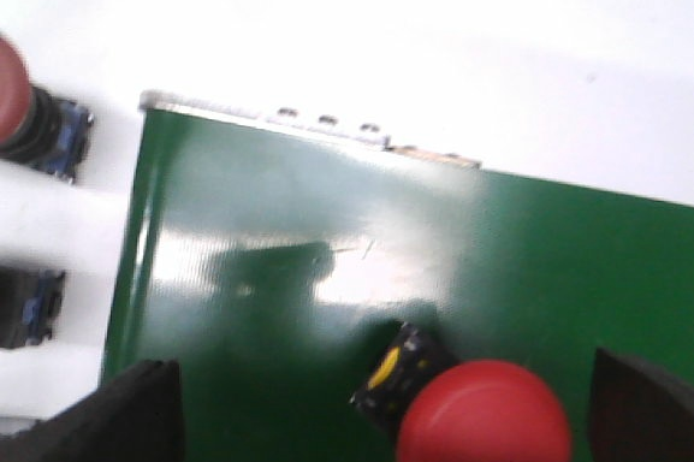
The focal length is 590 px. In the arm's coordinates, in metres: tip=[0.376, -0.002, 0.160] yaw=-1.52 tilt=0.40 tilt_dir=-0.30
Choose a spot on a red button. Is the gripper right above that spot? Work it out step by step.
Red button: pixel (485, 444)
Where the gripper would land: (342, 365)
Error right in the picture ≈ 0.026 m
Error up in the picture ≈ -0.005 m
Picture right, in the arm's axes = (cos(yaw), sin(yaw)) = (cos(-1.52), sin(-1.52)) = (0.051, -0.999)
Picture up, in the arm's axes = (-sin(yaw), cos(yaw)) = (0.999, 0.051)
Move = error right · picture right + error up · picture up = 0.026 · (0.051, -0.999) + (-0.005) · (0.999, 0.051) = (-0.004, -0.026) m
New position = tip + move = (0.376, -0.002) + (-0.004, -0.026) = (0.372, -0.028) m
Distance to move = √((-0.004)² + (-0.026)²) = 0.026 m
Lined up (within 0.02 m)? 0.026 ≥ 0.02, so no
